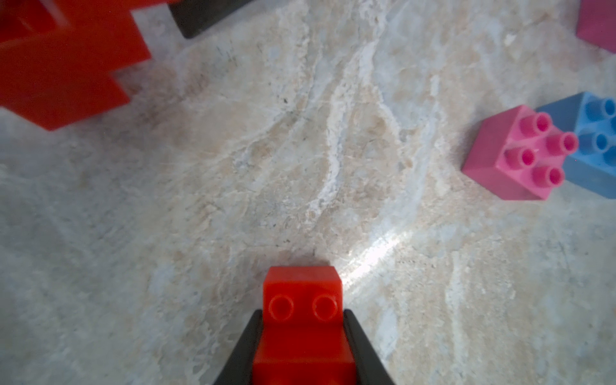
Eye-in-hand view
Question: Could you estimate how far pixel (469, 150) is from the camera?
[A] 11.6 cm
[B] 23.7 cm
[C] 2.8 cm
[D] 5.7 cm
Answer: A

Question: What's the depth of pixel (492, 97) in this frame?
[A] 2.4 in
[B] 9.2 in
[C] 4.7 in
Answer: C

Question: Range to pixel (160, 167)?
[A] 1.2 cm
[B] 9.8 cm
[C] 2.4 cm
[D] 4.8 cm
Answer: B

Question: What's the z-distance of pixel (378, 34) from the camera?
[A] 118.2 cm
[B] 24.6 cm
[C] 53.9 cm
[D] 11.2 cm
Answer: D

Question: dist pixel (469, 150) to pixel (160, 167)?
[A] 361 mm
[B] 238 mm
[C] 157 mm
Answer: C

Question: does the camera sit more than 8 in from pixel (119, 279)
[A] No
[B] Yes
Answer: A

